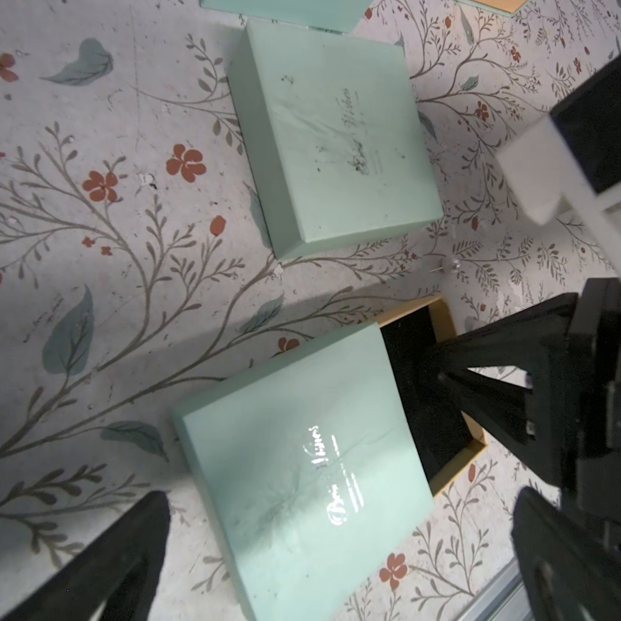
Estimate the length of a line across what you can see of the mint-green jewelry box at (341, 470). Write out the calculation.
Actual size ~ 9.1 cm
Opposite edges: (210, 519), (414, 444)
Apparent size = sqrt((414 - 210)**2 + (519 - 444)**2) = 217 px
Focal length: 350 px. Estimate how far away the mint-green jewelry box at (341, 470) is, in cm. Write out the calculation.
Distance = focal length * actual size / apparent size = 350 * 9.1 / 217 = 14.7 cm
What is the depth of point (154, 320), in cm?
14.9
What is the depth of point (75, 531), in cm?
12.8
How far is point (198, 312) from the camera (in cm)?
15.8
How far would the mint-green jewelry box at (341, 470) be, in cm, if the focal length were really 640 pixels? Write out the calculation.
Distance = focal length * actual size / apparent size = 640 * 9.1 / 217 = 26.8 cm
